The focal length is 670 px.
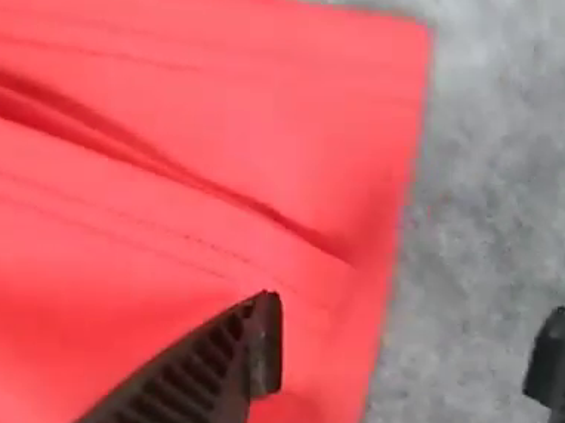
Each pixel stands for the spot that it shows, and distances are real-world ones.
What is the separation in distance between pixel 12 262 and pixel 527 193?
12.2 cm

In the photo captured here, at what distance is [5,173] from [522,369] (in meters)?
0.13

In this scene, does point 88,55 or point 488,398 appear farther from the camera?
point 488,398

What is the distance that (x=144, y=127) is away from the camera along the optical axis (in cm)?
15.2

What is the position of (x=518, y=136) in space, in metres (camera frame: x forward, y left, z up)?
(0.158, -0.057, 0.018)

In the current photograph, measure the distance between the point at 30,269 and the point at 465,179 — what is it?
0.10 meters

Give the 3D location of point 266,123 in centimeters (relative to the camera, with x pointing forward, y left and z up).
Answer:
(15.4, 0.4, 2.0)

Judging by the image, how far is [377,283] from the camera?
0.536ft

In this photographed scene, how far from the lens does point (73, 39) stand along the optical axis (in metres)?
0.15

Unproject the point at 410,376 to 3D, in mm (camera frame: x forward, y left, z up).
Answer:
(170, -33, -42)

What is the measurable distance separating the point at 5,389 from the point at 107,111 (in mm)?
66

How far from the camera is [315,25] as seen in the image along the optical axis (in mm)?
149

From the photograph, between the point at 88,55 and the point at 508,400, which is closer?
the point at 88,55

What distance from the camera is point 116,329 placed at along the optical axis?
155 millimetres

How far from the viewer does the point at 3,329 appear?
15.6 cm

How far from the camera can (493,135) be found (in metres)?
0.16

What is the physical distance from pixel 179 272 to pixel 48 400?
41mm

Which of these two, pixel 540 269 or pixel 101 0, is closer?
pixel 101 0

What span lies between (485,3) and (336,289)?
0.08 meters

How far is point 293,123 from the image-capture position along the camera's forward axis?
15.4cm

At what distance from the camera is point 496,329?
0.554 ft
